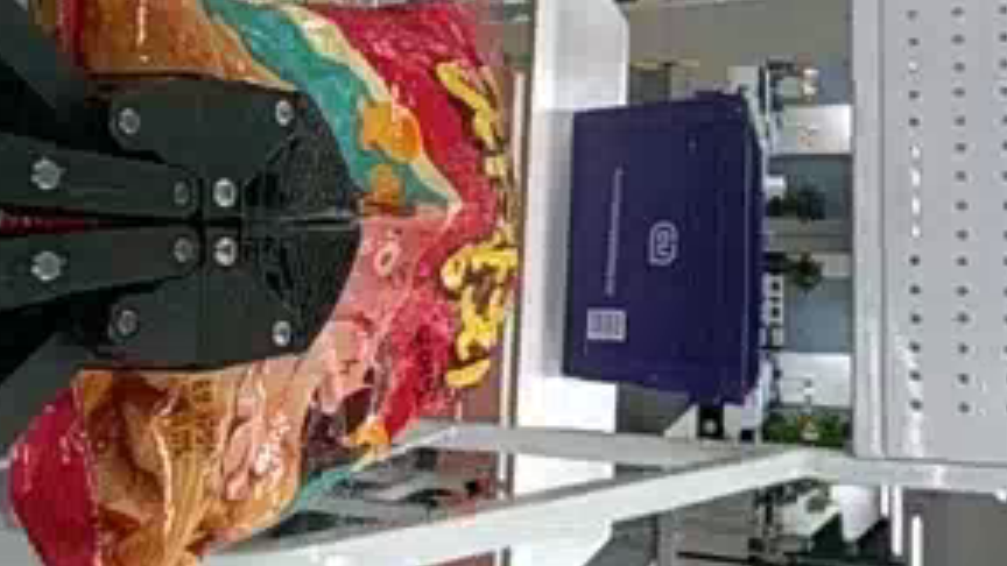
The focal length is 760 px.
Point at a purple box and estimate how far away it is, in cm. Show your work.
Location: (666, 165)
Opposite edges: (661, 388), (673, 101)
Apparent span = sqrt((673 - 661)^2 + (388 - 101)^2) = 287 px
Real span ≈ 50.2 cm
Distance from the camera = focal length * real span / apparent span = 760 * 50.2 / 287 = 132.9 cm
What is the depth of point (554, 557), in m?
1.322
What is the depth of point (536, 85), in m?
1.263
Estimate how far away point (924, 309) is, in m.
0.433
